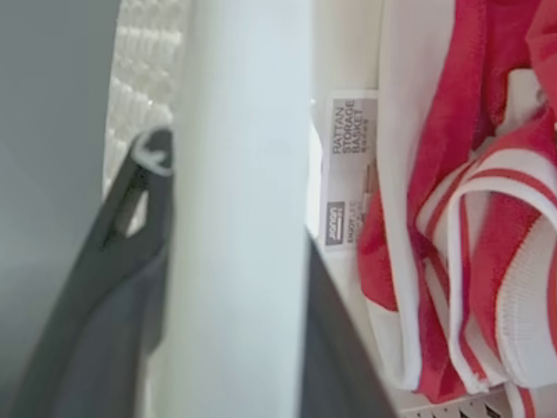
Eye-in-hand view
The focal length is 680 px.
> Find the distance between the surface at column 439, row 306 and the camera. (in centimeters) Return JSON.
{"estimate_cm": 22.3}
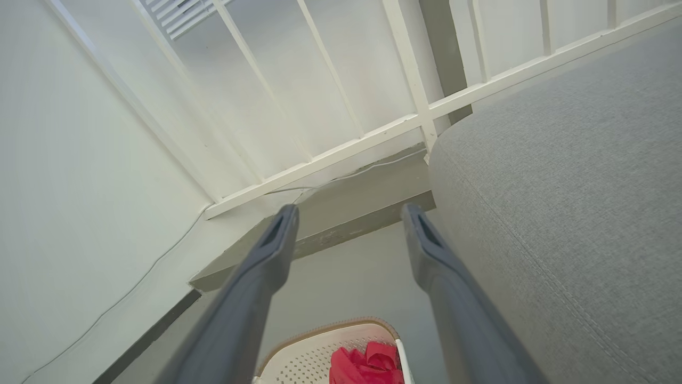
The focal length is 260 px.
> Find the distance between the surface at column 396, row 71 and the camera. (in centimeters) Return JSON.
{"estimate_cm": 94.1}
